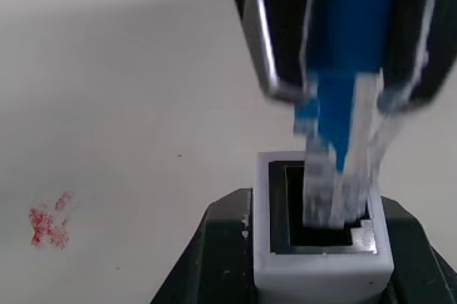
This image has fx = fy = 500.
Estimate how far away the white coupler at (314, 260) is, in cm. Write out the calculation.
Physical span ≈ 1.8 cm
Endpoints: (252, 260), (392, 260)
Span in pixels = 392 − 252 = 140 px
Depth = focal length × physical span / span in pixels = 500 × 1.8 / 140 = 6.4 cm
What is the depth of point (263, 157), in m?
0.081
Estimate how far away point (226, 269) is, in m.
0.066
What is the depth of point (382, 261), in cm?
6.5
